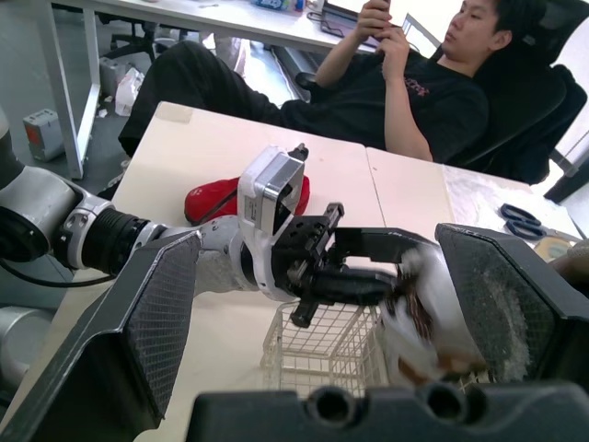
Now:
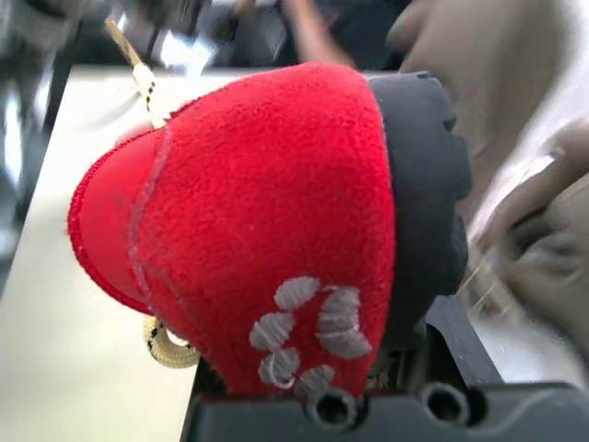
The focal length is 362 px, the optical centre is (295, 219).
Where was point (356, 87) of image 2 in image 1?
moved
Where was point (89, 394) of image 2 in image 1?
out of view
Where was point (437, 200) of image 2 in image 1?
moved
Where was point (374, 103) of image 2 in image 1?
out of view
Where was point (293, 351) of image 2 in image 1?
out of view
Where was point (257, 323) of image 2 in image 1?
out of view
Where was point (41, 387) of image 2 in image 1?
out of view
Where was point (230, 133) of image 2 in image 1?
moved
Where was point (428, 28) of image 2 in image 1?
out of view
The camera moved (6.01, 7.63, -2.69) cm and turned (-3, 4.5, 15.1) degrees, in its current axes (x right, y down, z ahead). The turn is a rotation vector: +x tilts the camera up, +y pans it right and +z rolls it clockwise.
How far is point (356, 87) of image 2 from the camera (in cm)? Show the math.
Same point in image 1: it moved, so can't triangulate
Estimated depth ~ 5.7 cm
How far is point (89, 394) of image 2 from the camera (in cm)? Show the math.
Same point in image 1: out of view, so can't triangulate
Estimated depth ~ 29.0 cm
